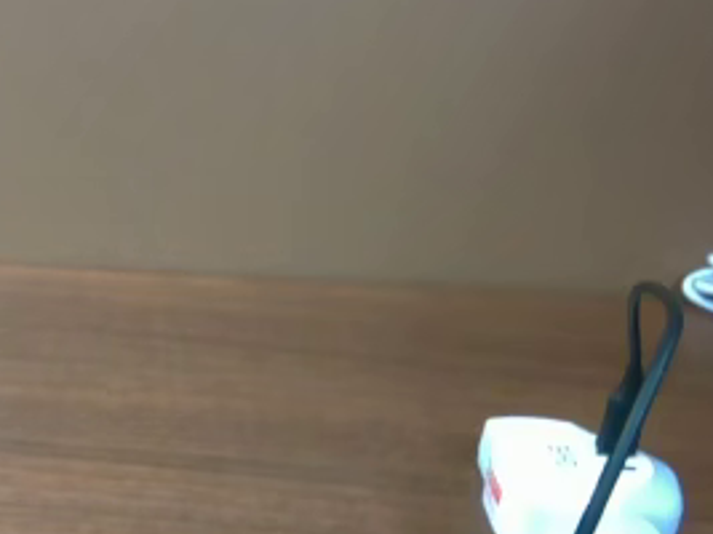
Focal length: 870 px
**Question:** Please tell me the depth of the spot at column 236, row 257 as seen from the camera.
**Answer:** Its depth is about 63.9 centimetres.

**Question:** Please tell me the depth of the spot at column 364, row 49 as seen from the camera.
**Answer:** Its depth is about 59.0 centimetres.

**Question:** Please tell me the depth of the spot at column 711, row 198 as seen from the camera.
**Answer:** Its depth is about 66.3 centimetres.

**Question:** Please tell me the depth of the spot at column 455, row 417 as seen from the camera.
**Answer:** Its depth is about 49.3 centimetres.

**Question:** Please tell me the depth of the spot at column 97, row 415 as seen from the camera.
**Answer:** Its depth is about 44.8 centimetres.

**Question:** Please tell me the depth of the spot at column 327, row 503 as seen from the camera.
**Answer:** Its depth is about 40.9 centimetres.

